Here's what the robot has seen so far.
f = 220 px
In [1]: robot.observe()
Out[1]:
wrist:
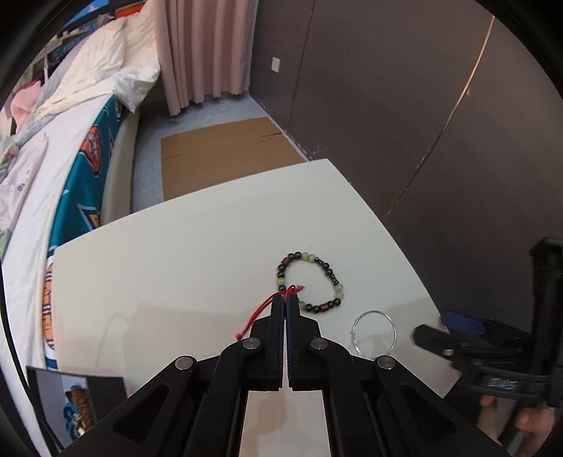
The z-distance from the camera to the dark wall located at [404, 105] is 45.6 cm.
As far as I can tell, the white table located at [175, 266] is 20.4 cm from the camera.
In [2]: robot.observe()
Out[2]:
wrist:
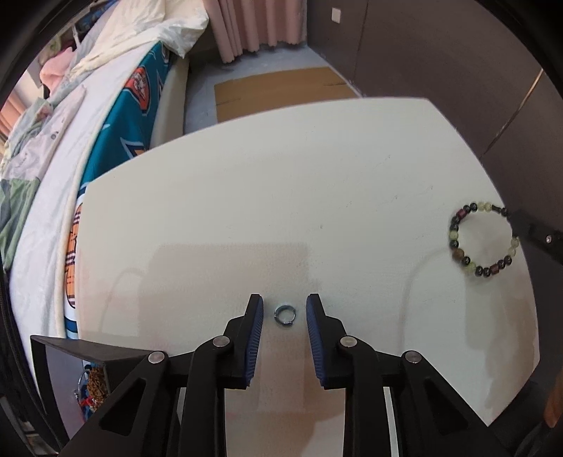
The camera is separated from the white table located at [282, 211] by 14.9 cm.
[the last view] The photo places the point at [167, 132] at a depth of 49.1 cm.
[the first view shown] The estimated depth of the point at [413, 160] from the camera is 51.4 cm.
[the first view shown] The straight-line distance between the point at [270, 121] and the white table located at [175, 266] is 129.2 cm.
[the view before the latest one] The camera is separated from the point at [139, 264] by 19.8 cm.
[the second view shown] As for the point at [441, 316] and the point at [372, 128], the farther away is the point at [372, 128].
